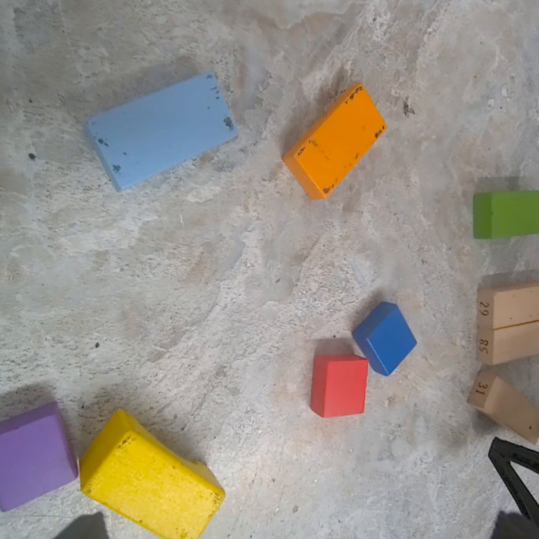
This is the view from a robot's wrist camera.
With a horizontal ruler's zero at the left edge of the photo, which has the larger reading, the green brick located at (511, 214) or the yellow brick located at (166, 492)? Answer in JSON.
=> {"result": "the green brick"}
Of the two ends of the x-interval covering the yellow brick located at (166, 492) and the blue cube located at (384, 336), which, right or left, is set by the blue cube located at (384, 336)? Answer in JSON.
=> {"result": "right"}
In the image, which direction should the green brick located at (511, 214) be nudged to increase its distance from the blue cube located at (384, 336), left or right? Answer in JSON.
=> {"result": "right"}
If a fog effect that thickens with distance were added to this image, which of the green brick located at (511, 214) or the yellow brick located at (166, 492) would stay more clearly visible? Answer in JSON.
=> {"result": "the yellow brick"}
